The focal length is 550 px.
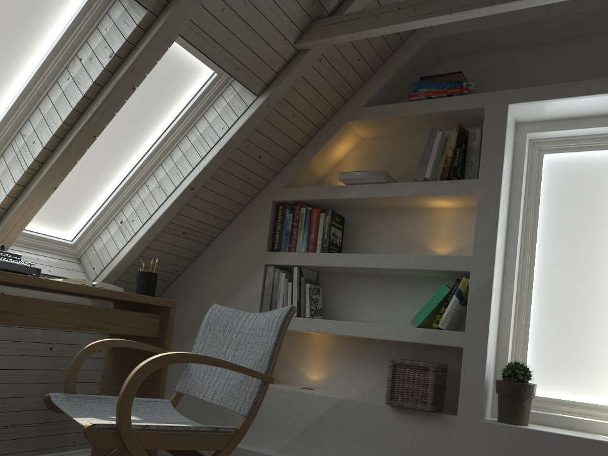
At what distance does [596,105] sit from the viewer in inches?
91.1

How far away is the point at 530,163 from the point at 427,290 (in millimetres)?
743

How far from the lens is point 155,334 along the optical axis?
239 cm

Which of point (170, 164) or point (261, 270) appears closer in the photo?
point (170, 164)

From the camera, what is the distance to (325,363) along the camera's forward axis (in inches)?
108

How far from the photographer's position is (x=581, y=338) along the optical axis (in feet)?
7.71

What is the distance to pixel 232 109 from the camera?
2491 mm

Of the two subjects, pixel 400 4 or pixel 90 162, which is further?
pixel 90 162

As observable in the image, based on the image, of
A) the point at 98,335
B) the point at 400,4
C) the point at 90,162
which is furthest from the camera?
the point at 98,335

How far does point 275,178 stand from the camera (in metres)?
2.90

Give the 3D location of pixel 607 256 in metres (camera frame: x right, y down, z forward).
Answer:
(1.32, 0.12, 2.39)

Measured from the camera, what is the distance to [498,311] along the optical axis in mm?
2374

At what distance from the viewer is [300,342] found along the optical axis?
2838mm

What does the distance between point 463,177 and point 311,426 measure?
4.38 ft

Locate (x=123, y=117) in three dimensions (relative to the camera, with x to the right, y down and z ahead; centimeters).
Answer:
(-78, -47, 245)

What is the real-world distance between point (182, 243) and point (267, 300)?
54 cm

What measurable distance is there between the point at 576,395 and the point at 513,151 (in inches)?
43.8

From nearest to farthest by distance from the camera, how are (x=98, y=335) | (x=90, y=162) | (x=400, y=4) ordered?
(x=400, y=4) < (x=90, y=162) < (x=98, y=335)

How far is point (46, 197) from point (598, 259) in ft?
7.56

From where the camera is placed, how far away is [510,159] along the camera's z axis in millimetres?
2474

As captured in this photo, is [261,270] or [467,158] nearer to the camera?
[467,158]

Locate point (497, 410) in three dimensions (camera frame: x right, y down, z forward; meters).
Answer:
(0.84, 0.79, 2.29)

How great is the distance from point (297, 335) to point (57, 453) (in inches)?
50.8
